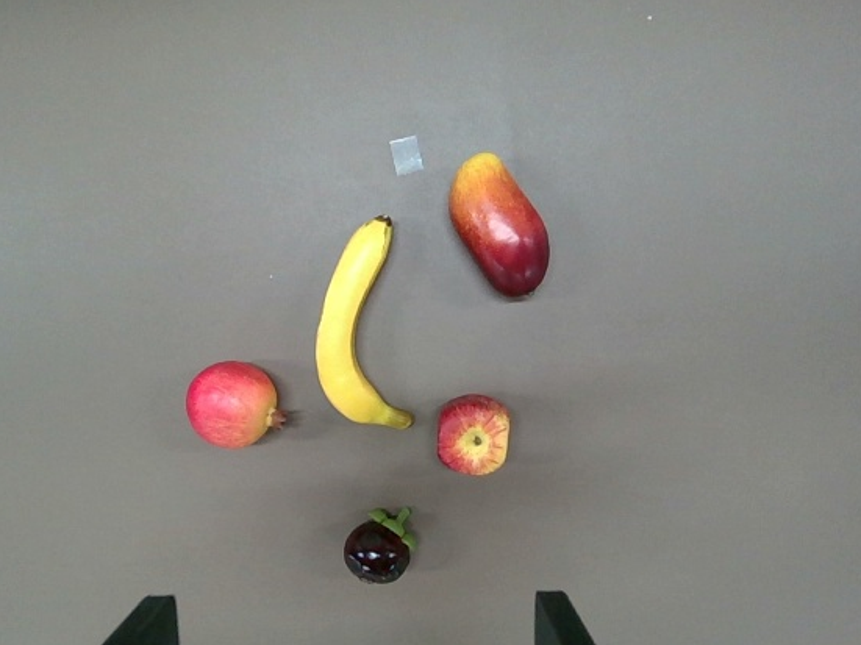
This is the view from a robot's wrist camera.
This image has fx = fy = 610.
Input: Is the curved yellow banana over to the right of my hand?
Output: No.
Input: Would a 20 cm advance of the gripper push its fingertips past the spot where they're even with the curved yellow banana?
Output: No.
Input: Could you work out how the apple near [472, 449] must move to reach the curved yellow banana near [347, 386], in terms of the camera's left/right, up/down and forward/back? Report lengths in centimeters.
Output: 10.7 to the left / 5.2 up / 2.9 forward
